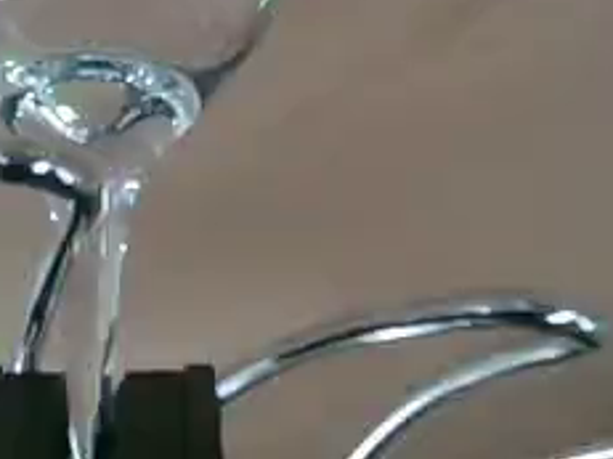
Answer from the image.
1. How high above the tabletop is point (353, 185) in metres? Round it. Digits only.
0.00
